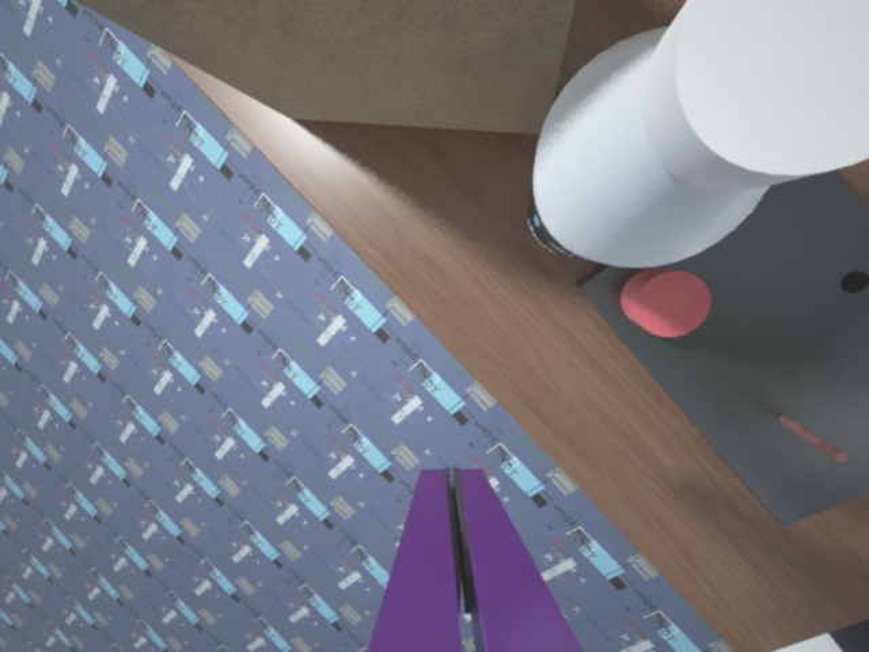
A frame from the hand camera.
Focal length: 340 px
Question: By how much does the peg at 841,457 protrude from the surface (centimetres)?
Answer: ~3.6 cm

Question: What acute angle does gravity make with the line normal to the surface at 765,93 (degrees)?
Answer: ~0°

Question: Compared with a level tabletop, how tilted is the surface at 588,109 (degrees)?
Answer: ~66°

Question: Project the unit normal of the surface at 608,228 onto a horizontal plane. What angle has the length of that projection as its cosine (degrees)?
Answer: ~24°

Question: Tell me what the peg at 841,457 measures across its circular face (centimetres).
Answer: ~0.5 cm

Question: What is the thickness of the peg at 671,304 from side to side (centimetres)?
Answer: ~3.3 cm

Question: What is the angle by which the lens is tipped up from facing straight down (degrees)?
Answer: ~19°

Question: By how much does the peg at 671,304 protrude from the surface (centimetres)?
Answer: ~2.6 cm

